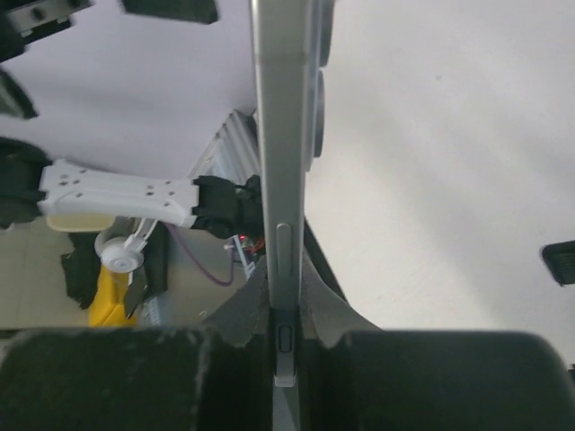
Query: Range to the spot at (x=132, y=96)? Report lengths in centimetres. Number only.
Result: 70
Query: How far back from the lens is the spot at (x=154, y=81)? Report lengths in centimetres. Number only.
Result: 69
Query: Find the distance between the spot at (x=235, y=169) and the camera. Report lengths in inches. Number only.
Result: 29
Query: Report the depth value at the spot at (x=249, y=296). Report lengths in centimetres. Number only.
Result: 10
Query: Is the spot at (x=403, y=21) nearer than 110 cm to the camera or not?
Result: yes
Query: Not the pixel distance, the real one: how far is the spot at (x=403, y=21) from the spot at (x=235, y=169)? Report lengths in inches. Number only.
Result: 16
